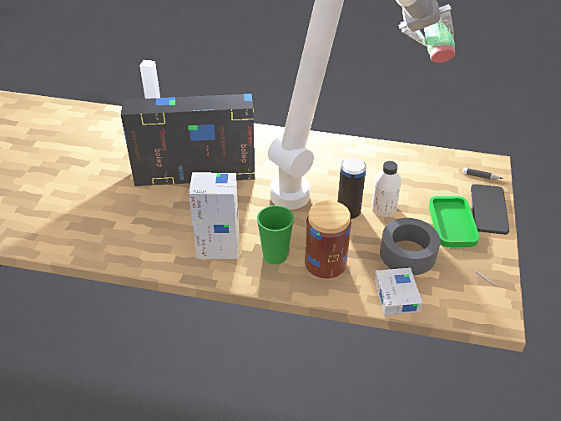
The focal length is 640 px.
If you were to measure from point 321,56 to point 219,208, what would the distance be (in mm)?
347

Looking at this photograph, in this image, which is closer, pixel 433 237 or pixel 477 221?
pixel 433 237

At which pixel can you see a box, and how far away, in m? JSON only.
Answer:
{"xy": [397, 291], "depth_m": 1.207}

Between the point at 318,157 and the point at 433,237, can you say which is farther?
the point at 318,157

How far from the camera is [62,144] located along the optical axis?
157.7 centimetres

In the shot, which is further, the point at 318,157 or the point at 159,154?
the point at 318,157

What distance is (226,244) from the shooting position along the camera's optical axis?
1.274 metres

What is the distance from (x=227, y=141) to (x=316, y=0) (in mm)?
374

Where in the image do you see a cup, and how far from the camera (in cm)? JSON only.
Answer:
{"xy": [275, 238], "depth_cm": 123.1}

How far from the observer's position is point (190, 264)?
1.294 meters

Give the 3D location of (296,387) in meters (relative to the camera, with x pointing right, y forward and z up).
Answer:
(0.049, 1.946, -0.534)

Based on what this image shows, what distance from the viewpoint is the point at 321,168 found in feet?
4.977

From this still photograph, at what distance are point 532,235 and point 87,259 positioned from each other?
1.744 meters

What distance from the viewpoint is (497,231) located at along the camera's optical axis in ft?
4.446

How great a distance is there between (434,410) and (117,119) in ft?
4.010

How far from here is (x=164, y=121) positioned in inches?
53.27

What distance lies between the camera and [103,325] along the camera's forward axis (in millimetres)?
2111

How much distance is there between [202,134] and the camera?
1.384m

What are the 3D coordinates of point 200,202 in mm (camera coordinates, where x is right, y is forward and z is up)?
(-148, 1199, 15)

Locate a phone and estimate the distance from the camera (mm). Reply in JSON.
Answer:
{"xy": [489, 209], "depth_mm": 1404}
